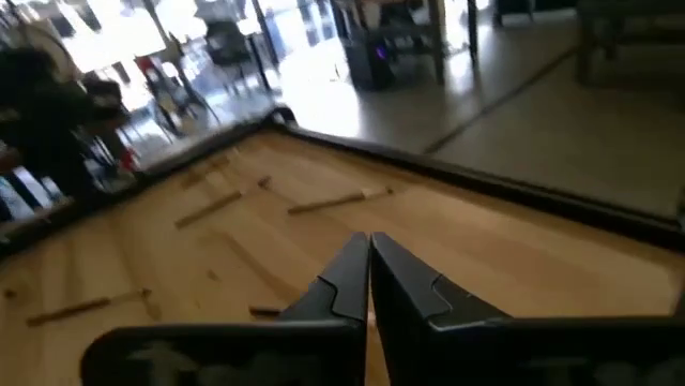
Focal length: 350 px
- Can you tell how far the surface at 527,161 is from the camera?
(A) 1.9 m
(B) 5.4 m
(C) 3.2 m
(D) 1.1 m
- (A)
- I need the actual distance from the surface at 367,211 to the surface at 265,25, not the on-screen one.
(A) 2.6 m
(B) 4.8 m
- (B)
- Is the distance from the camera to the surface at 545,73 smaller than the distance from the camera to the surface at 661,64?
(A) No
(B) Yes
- (A)
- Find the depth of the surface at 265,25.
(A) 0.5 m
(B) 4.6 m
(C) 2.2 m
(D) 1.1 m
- (B)
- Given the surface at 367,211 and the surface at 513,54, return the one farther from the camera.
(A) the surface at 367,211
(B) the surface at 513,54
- (B)
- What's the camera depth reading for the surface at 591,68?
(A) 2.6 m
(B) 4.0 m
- (A)
